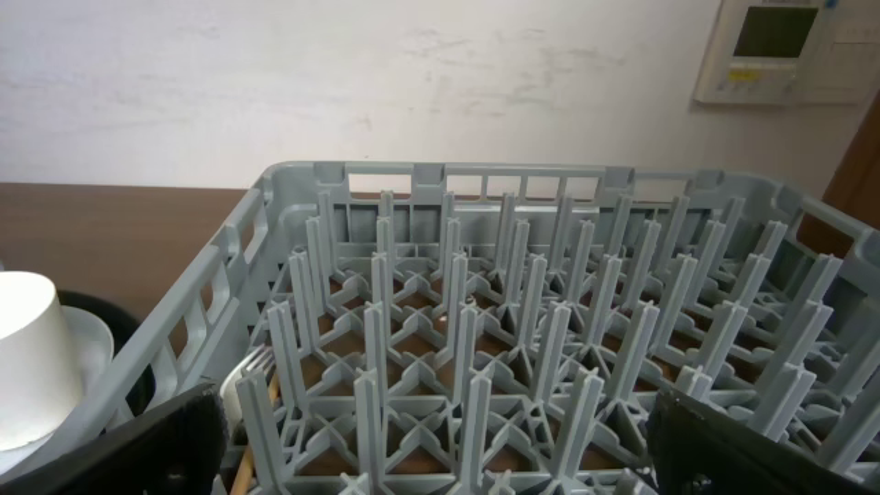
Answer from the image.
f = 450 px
Question: How much distance separates the camera from the cream-white cup at 41,382? I need it in centimeters. A rough figure will do. Leave out the unit.
Answer: 25

Question: How far left or right of the fingertips is the cream-white cup at 41,382? I need it in centimeters. A rough figure will do. Leave out the unit. Use signs: + is right.
Answer: -22

